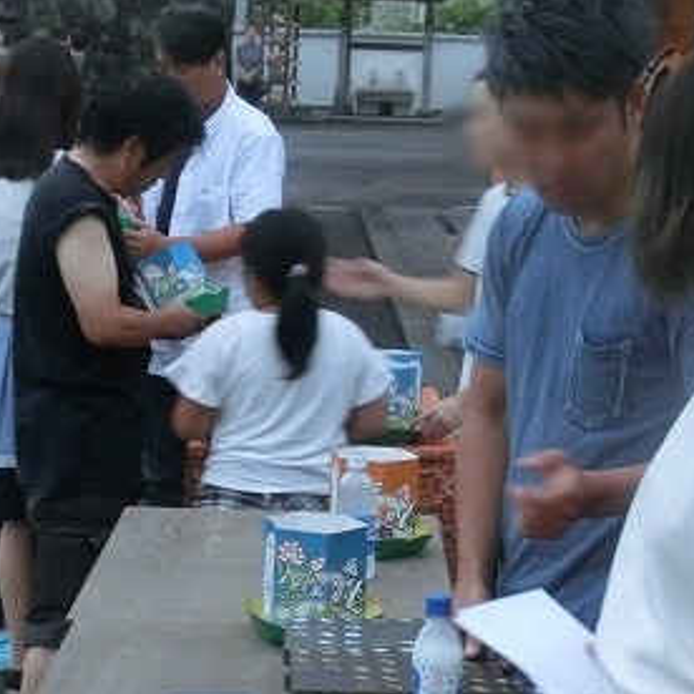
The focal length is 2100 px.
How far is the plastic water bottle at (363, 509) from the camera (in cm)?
411.3
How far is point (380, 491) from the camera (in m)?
4.14
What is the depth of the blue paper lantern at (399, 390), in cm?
525.0
